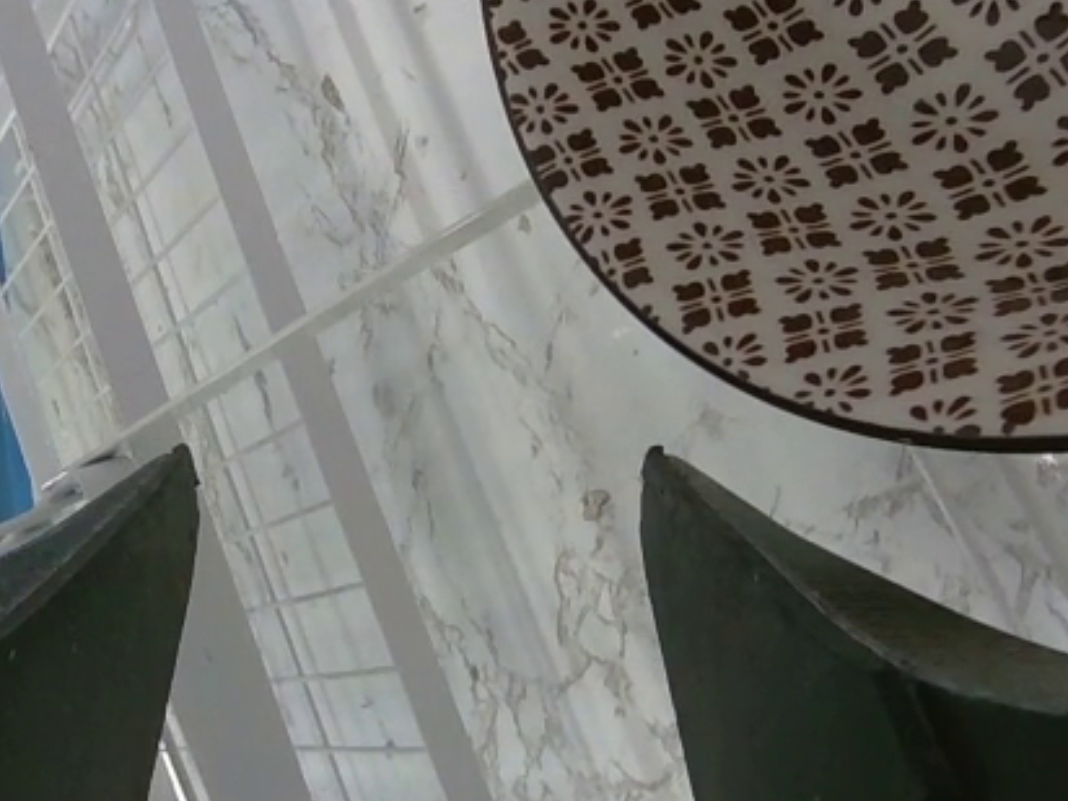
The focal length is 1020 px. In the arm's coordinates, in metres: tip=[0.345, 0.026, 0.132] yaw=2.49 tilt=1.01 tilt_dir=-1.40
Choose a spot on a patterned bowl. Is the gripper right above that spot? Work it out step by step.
Patterned bowl: pixel (903, 50)
Spot straight below the gripper: (833, 341)
Offset right in the picture ≈ 0.044 m
Offset up in the picture ≈ 0.061 m
Picture right, in the arm's axes = (cos(yaw), sin(yaw)) = (cos(2.49), sin(2.49)) = (-0.795, 0.606)
Picture up, in the arm's axes = (-sin(yaw), cos(yaw)) = (-0.606, -0.795)
Move = offset right × picture right + offset up × picture up = 0.044 × (-0.795, 0.606) + 0.061 × (-0.606, -0.795) = (-0.072, -0.022) m
New position = tip + move = (0.345, 0.026) + (-0.072, -0.022) = (0.273, 0.004) m
Length of the move = √((-0.072)² + (-0.022)²) = 0.075 m
Lined up (within 0.02 m)? 0.075 ≥ 0.02, so no
